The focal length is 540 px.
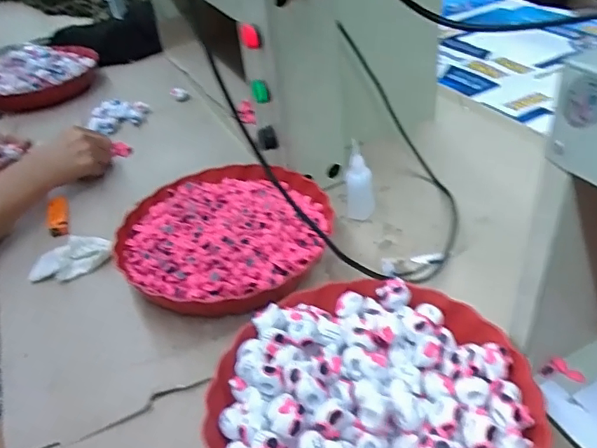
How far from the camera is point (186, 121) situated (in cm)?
95.3

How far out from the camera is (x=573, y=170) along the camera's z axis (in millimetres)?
314

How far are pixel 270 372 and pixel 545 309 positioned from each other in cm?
21.0

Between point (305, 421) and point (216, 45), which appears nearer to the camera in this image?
point (305, 421)

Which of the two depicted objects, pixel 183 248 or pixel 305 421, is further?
pixel 183 248

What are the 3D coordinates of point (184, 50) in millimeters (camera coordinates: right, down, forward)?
(-253, -386, 1191)

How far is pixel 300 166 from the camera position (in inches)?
27.22

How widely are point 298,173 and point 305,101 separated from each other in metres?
0.091

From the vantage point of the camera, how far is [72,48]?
1239 millimetres

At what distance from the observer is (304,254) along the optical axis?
1.878 ft

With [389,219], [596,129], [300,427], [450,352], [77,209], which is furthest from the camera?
[77,209]

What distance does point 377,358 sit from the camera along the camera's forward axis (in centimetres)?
41.0

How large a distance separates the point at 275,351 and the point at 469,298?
0.683ft

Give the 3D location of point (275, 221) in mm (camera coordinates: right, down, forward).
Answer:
(-25, -3, 581)

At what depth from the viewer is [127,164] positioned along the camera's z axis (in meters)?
0.873

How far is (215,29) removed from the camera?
1.210 metres

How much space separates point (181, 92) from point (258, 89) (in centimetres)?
41.9

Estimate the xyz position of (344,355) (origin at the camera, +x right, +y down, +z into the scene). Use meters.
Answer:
(0.037, 0.106, 0.430)

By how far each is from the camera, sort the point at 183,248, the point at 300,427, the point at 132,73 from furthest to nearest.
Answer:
the point at 132,73
the point at 183,248
the point at 300,427

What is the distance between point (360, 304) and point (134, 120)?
0.657 meters

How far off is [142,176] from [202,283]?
0.382m

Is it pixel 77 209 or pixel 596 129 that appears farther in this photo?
pixel 77 209

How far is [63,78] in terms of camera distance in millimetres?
1103
